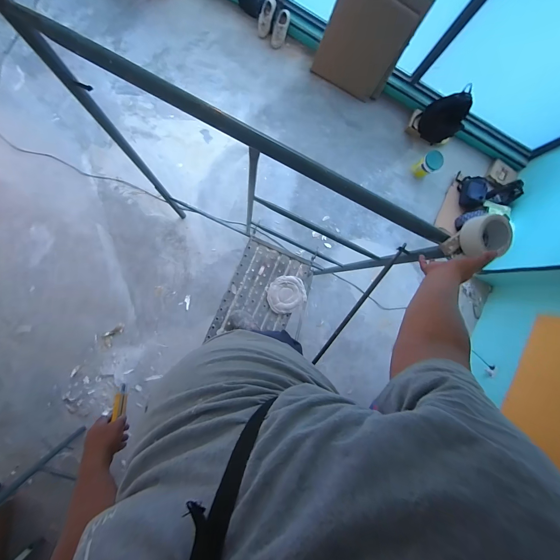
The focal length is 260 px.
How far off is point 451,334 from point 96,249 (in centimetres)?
237.8

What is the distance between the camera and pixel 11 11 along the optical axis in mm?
521

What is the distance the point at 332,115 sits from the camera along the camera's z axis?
2376 mm

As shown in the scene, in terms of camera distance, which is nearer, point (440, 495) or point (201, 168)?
point (440, 495)

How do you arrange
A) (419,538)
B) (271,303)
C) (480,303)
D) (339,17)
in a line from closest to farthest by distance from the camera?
(419,538) → (271,303) → (339,17) → (480,303)

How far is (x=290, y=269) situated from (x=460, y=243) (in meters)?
0.85

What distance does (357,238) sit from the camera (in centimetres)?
231.6

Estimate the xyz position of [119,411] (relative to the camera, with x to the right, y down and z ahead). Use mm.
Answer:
(-407, 333, 651)

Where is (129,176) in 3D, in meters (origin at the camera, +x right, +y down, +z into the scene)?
(-1.182, -0.816, 2.029)

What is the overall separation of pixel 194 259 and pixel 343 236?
1298mm

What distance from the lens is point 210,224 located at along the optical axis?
2095mm

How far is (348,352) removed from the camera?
2.23m

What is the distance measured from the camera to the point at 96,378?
2.00 meters

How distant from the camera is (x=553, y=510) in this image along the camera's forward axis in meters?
0.15

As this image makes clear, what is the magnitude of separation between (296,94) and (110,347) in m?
2.60

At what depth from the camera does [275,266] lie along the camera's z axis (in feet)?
4.57

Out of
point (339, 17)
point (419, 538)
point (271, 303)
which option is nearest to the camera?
point (419, 538)

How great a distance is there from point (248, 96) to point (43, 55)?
182.3cm

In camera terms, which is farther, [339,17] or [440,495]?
[339,17]

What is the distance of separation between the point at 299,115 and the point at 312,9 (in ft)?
2.25

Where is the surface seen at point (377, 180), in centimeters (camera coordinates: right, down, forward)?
(87.3, -88.5, 230.2)

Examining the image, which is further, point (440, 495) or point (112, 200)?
point (112, 200)

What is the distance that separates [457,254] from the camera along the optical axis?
0.64m
